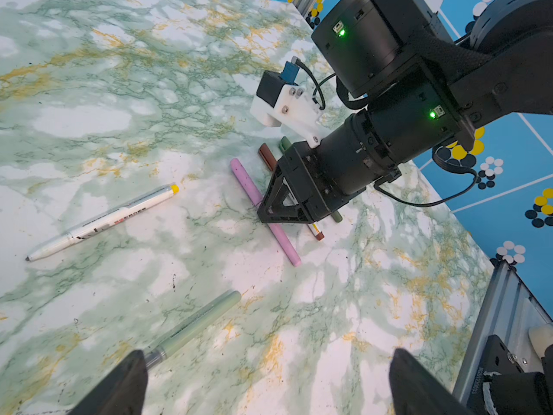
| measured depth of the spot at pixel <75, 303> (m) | 0.210 |
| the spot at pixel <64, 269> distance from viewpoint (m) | 0.215 |
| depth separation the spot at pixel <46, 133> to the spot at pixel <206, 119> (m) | 0.112 |
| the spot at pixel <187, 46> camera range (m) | 0.414 |
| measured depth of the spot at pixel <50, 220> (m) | 0.224 |
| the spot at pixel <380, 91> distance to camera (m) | 0.221 |
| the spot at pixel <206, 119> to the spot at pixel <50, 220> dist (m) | 0.203 |
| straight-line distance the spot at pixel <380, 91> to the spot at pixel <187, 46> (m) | 0.316 |
